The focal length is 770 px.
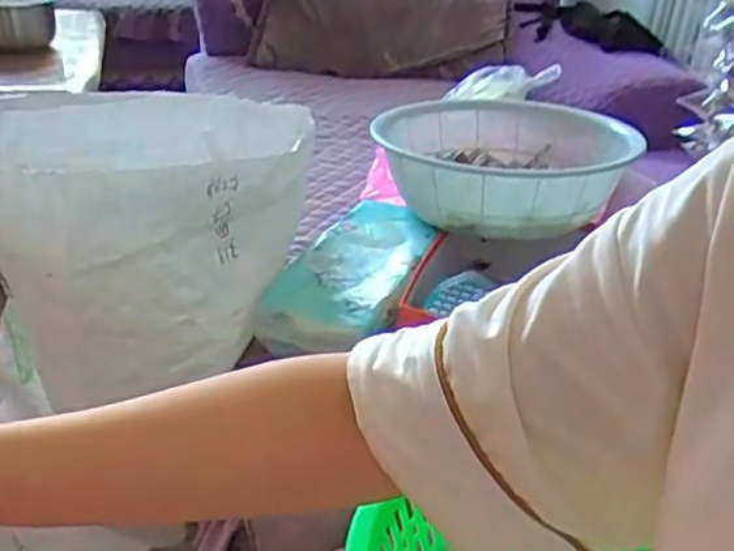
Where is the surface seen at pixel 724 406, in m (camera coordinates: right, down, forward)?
(0.121, 0.044, 0.261)

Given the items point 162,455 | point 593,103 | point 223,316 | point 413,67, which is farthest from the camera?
point 413,67

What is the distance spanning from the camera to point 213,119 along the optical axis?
943 mm

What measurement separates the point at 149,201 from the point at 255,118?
345mm

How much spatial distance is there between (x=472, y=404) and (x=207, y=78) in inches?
60.69

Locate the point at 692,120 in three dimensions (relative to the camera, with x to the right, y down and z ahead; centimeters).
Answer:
(40.7, -19.3, 96.3)

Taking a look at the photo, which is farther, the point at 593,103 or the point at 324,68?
the point at 324,68

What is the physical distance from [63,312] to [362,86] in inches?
41.09

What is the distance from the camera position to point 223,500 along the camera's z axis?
0.355m

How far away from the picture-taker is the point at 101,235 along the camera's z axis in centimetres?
68.2

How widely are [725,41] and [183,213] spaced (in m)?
0.618

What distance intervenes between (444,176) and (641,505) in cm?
59.0

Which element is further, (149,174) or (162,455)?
(149,174)

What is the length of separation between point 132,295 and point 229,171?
153mm

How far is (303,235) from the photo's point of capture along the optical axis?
1098 mm

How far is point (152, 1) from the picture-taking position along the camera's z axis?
2205mm

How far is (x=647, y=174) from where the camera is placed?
0.987 metres

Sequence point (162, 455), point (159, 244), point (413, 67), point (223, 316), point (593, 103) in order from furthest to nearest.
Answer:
point (413, 67) > point (593, 103) > point (223, 316) > point (159, 244) > point (162, 455)

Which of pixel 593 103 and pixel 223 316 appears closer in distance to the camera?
pixel 223 316

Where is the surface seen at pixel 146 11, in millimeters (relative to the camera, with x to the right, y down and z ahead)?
(-628, -755, 2200)

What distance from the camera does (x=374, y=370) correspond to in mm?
343

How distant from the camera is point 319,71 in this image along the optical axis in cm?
172.4

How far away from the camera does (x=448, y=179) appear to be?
851mm
